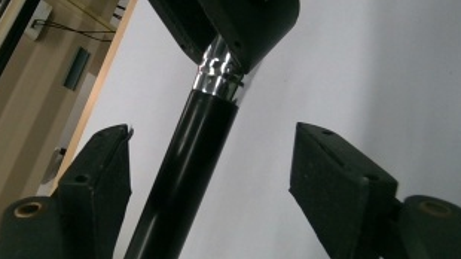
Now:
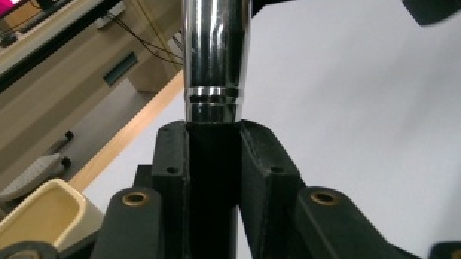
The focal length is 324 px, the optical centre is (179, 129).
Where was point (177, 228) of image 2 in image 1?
on the gripper
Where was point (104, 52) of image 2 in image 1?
[53, 60]
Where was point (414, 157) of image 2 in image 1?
[333, 39]
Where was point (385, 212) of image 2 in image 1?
[319, 115]
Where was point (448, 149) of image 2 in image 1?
[365, 14]
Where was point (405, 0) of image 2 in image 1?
moved
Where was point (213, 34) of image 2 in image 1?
moved
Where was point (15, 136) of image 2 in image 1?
[6, 177]
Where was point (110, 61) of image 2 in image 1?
[63, 66]
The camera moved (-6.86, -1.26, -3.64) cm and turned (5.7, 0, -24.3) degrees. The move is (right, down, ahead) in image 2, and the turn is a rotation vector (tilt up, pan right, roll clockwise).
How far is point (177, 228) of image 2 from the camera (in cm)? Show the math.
In image 1: it moves with the camera, so can't triangulate
Depth ≈ 7.9 cm
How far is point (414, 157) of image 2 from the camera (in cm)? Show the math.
In image 1: (333, 39)
Lens distortion: small
With the camera's turn undone = (333, 39) rotated by (-5.7, 0, 24.3) degrees = (348, 142)
Shift in x = 348 - 414 = -66 px
Pixels from centre = 348 - 179 = 169 px
Depth = (focal length × move right - pixels from centre × move ahead) / shift = (324 × (-6.86) - 169 × (-3.64)) / (-66) = (-2222.64 - (-615.16)) / (-66) = -1607.48 / (-66) = 24.4 cm
